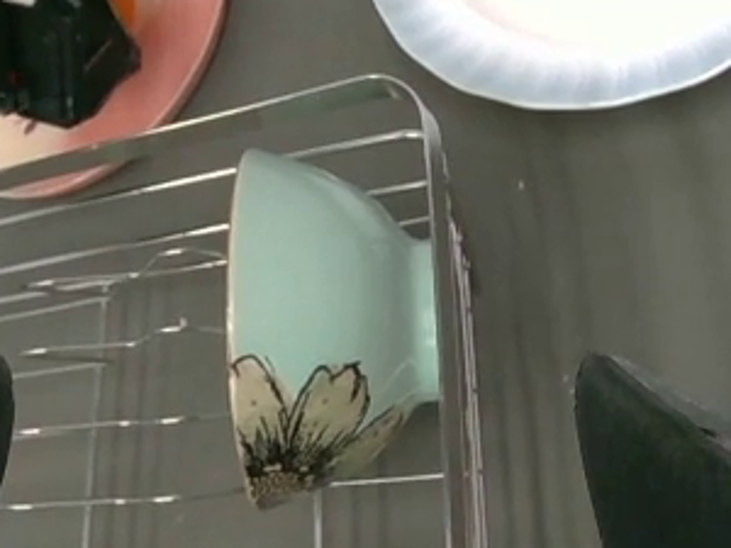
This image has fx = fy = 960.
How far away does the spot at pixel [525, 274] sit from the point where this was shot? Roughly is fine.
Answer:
About 39 centimetres.
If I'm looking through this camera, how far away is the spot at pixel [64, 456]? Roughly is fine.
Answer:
Around 45 centimetres.
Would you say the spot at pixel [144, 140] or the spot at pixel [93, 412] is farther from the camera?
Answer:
The spot at pixel [93, 412], I'd say.
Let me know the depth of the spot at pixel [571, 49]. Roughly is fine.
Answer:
Looks like 37 centimetres.
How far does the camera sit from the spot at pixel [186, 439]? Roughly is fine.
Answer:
The spot at pixel [186, 439] sits about 43 centimetres away.
